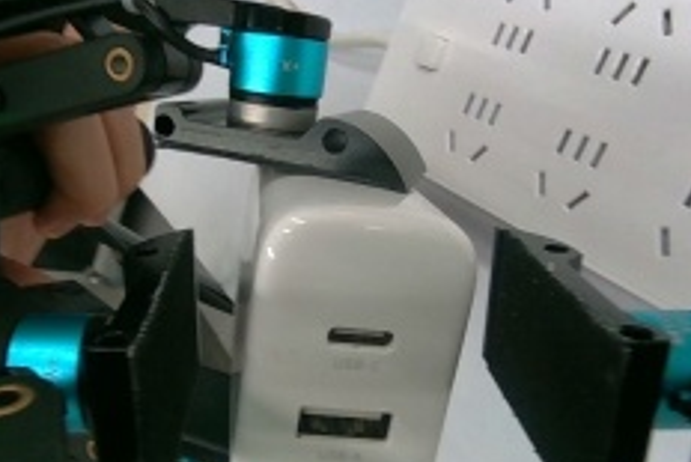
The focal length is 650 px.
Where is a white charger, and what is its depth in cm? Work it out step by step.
Pixel: (358, 278)
Edge pixels: (239, 344), (450, 382)
Span in the image = sqrt((450 - 239)^2 + (382 - 344)^2) = 214 px
True span ≈ 2.3 cm
Depth = focal length * true span / span in the image = 650 * 2.3 / 214 = 7.0 cm
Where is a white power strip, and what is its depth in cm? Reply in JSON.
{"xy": [650, 102], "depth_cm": 17.7}
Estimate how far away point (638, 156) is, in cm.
17.8
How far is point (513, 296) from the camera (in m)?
0.119
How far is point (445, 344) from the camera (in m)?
0.066
